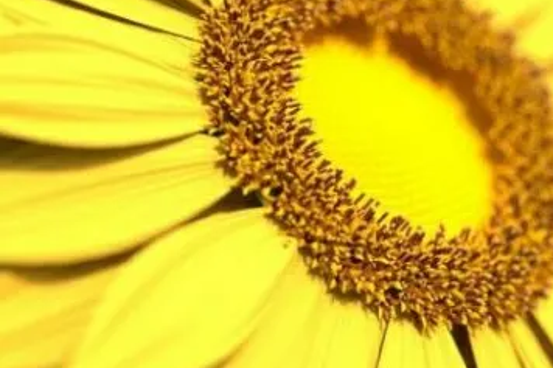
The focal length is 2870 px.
The yellow disc center at column 396, row 132 lies at roughly 54.1 cm from the camera.
Physically, the yellow disc center at column 396, row 132 is about 4.7 cm in length.
A straight line from the dark brown disc florets at column 328, row 194 to the yellow disc center at column 396, row 132 would be 4.5 cm long.
